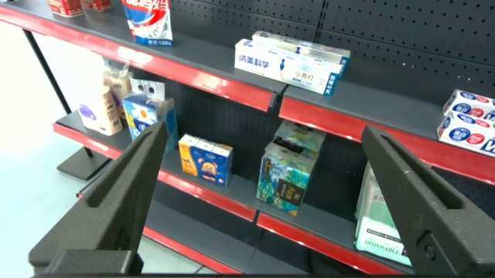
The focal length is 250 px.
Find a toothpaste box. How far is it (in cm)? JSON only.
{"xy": [466, 131], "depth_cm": 40.8}
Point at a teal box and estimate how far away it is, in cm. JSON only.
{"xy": [299, 135], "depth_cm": 73.8}
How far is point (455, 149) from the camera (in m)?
0.422
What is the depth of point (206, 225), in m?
1.100
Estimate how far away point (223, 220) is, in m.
1.132
